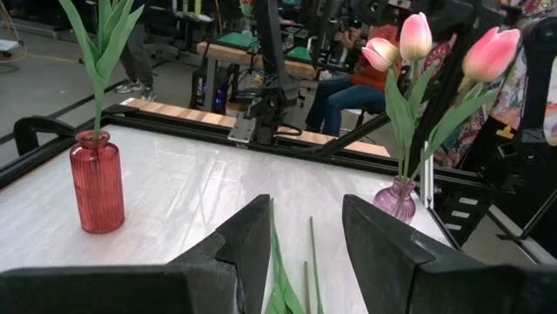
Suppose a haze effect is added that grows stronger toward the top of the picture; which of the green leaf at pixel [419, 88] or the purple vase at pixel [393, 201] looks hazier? the green leaf
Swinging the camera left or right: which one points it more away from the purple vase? left
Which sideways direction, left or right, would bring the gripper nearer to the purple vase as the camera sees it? right
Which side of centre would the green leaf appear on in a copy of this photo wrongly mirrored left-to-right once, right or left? left
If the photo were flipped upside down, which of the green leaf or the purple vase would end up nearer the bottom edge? the green leaf
